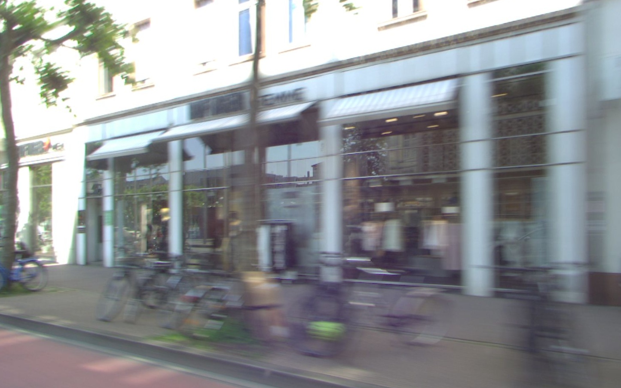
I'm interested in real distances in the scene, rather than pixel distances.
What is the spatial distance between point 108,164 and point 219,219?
13.9 ft

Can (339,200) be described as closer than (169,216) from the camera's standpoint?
Yes

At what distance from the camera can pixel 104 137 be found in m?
15.7

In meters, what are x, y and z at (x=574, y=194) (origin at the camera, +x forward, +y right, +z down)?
(7.70, 4.95, 0.01)

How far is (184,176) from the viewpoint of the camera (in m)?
13.5

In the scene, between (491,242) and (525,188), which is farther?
(525,188)

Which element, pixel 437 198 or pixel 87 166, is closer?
pixel 87 166

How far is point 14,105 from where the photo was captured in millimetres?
9972

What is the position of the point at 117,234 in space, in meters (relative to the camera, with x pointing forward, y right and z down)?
(15.32, -6.84, 1.40)

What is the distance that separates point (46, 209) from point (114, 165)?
586cm

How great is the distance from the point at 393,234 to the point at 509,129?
680 centimetres

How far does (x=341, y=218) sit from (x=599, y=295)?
217 inches

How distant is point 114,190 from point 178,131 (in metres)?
4.38

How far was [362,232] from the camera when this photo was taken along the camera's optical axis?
10.3 m

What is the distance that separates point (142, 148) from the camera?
13090 millimetres

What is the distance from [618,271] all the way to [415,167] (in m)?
12.0

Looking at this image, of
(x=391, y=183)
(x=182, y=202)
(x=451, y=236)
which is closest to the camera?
(x=451, y=236)

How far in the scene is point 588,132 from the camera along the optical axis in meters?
7.75

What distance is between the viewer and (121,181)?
15.5m

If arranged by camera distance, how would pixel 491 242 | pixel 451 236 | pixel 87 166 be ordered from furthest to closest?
pixel 87 166
pixel 451 236
pixel 491 242

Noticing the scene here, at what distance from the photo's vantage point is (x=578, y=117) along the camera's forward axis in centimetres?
777

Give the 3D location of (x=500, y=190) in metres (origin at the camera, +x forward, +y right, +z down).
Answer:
(19.08, 8.77, -0.16)

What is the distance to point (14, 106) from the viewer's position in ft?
32.8
